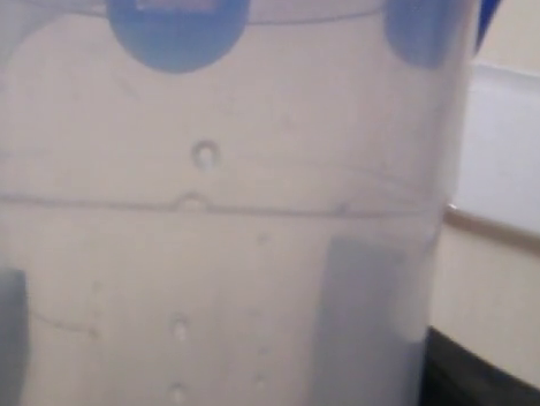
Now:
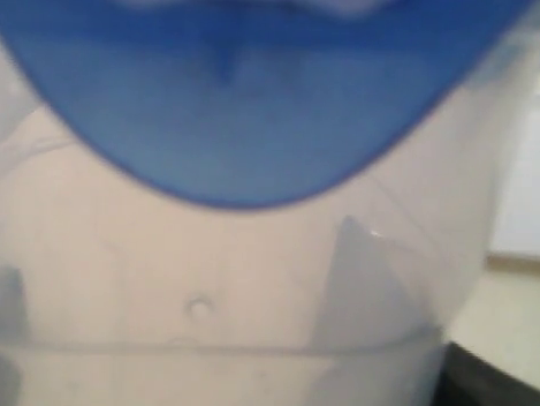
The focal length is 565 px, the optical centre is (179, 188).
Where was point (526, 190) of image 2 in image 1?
out of view
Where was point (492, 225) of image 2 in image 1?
out of view
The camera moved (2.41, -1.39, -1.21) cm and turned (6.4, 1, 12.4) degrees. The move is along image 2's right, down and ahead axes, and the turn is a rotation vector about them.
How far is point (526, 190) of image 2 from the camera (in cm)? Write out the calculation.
In image 1: out of view, so can't triangulate
Depth by eye ≈ 31.7 cm
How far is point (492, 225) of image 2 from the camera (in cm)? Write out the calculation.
In image 1: out of view, so can't triangulate
Depth by eye ≈ 29.0 cm
